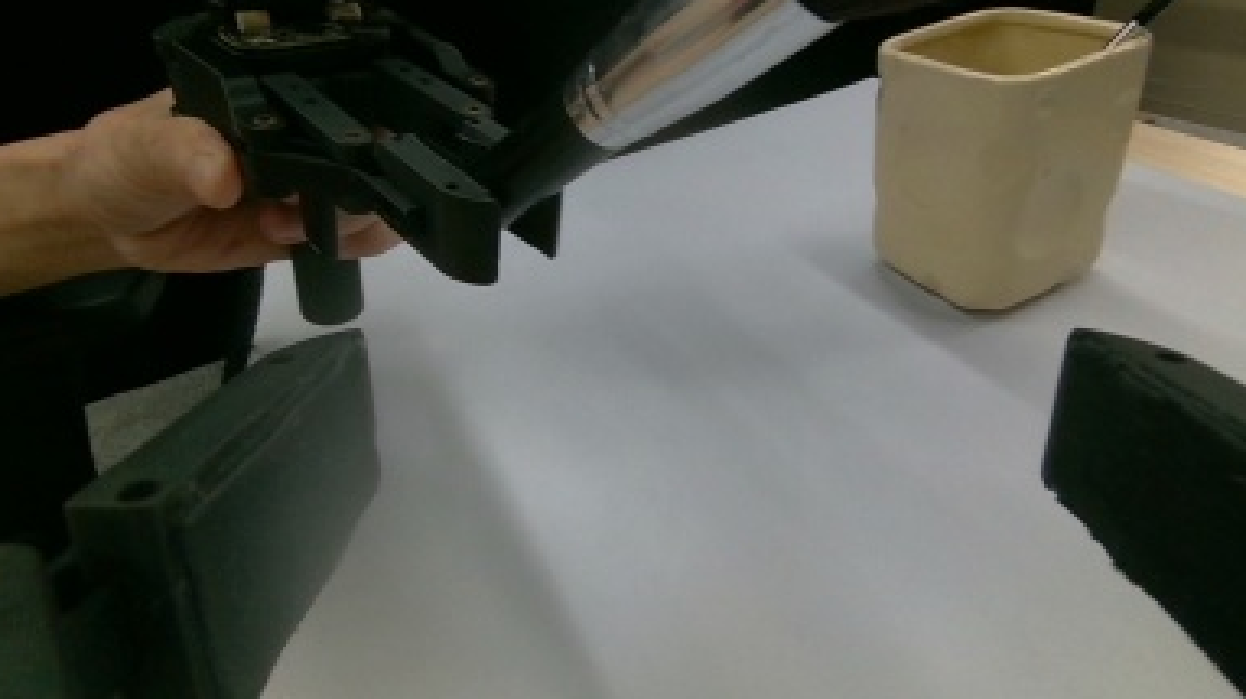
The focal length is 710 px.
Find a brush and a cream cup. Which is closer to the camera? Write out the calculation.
Brush: at (723, 17), depth ≈ 10.2 cm
Cream cup: at (1003, 157), depth ≈ 26.7 cm
Comparison: 10.2 < 26.7
Answer: brush
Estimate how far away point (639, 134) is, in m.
0.130
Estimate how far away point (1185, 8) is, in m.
1.269
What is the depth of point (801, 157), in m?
0.483
